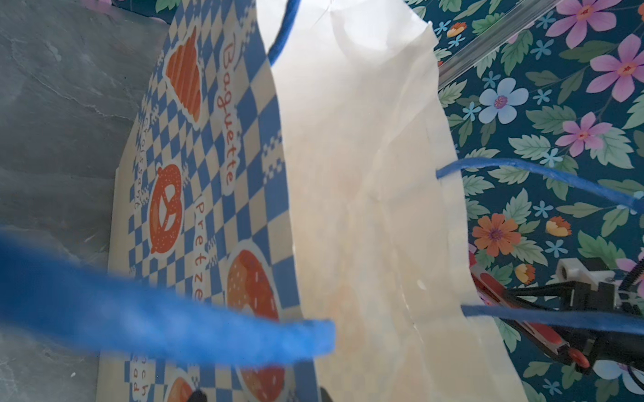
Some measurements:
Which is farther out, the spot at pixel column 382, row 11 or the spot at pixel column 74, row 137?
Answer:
The farther one is the spot at pixel column 74, row 137.
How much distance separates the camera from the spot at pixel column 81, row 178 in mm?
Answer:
The spot at pixel column 81, row 178 sits about 283 mm away.
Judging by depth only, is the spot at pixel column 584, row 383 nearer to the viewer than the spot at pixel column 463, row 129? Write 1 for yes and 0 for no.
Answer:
1
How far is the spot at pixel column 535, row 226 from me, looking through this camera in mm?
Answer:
About 708 mm from the camera.
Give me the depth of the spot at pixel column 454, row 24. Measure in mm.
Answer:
Roughly 695 mm from the viewpoint.
